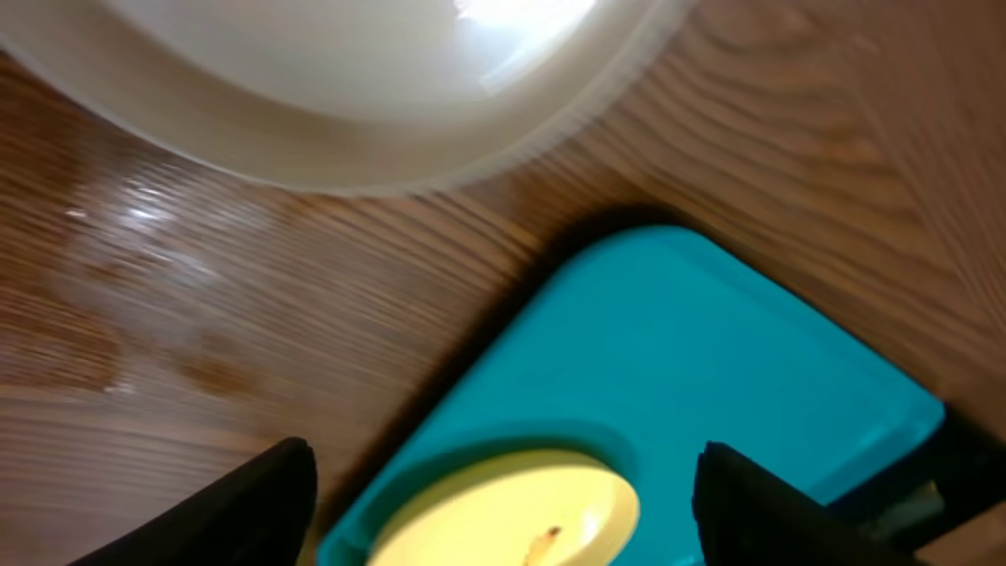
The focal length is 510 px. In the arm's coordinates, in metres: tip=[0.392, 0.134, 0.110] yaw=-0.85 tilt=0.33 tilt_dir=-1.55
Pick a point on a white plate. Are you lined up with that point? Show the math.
White plate: at (343, 96)
Going straight down, the gripper lands at: (424, 187)
Gap right in the picture ≈ -0.022 m
Gap up in the picture ≈ 0.034 m
Picture right, in the arm's axes = (cos(yaw), sin(yaw)) = (cos(-0.85), sin(-0.85)) = (0.660, -0.751)
Picture up, in the arm's axes = (-sin(yaw), cos(yaw)) = (0.751, 0.660)
Move = gap right × picture right + gap up × picture up = -0.022 × (0.660, -0.751) + 0.034 × (0.751, 0.660) = (0.011, 0.039) m
New position = tip + move = (0.392, 0.134) + (0.011, 0.039) = (0.403, 0.173) m
Length of the move = √(0.011² + 0.039²) = 0.041 m
Lined up (within 0.02 m)? 0.041 ≥ 0.02, so no
